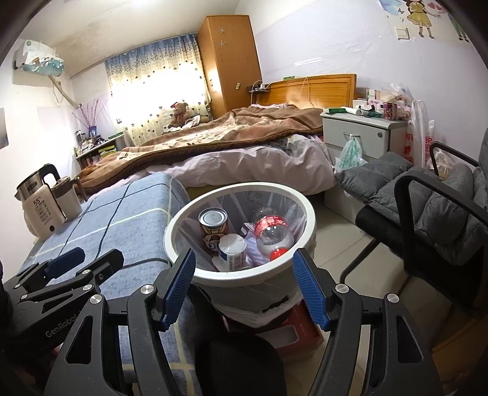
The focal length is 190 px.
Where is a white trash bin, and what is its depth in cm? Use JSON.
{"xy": [182, 220], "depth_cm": 33.2}
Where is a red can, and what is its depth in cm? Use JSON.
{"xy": [213, 227], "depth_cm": 30.6}
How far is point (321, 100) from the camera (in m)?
1.169
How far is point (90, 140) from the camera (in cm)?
193.6
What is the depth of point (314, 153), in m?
0.841
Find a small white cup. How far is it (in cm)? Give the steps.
Position in the image: (231, 252)
Edges: (218, 251), (246, 254)
Span in the image = √((246 - 218)² + (254 - 251)²) = 28 px
Real span ≈ 4.6 cm
Distance from the camera = focal length × real span / span in the image = 190 × 4.6 / 28 = 31.2 cm
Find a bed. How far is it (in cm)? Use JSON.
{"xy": [244, 146], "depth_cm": 81.7}
